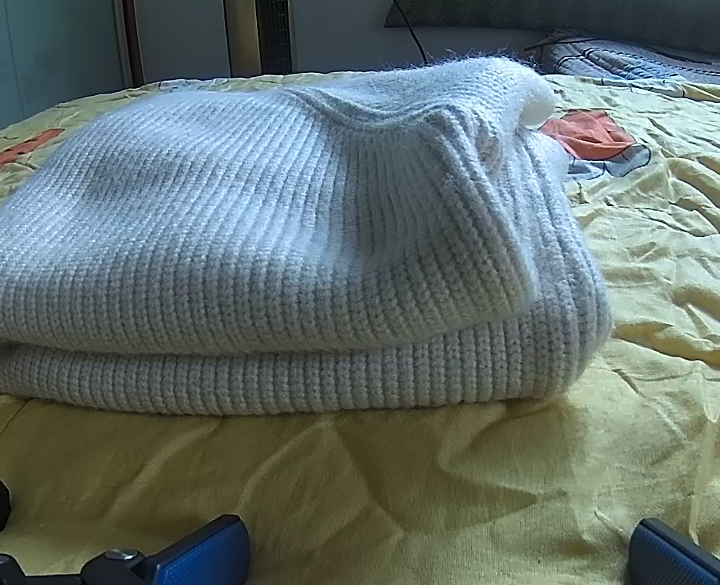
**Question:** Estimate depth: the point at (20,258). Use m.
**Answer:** Approximately 0.180 m.

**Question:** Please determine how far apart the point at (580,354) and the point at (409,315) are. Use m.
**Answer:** Approximately 0.053 m.

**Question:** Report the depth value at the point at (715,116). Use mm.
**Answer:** Approximately 530 mm.

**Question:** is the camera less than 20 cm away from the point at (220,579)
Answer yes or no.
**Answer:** Yes.

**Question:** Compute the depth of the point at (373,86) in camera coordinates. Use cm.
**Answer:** Approximately 27.5 cm.

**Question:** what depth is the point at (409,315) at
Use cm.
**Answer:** Approximately 15.2 cm.

